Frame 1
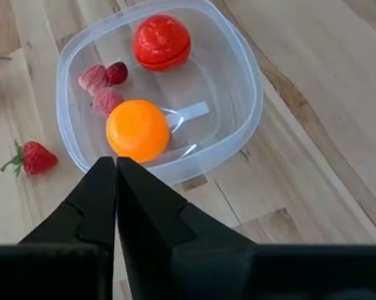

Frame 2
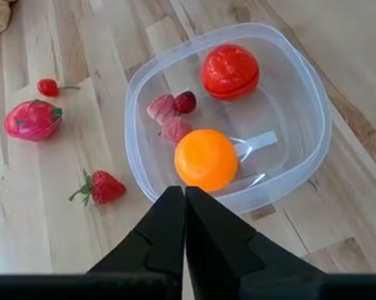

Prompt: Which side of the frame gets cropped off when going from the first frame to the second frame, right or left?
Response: right

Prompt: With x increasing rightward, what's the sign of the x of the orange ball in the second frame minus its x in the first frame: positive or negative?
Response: positive

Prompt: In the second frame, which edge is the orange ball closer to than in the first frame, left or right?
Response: right

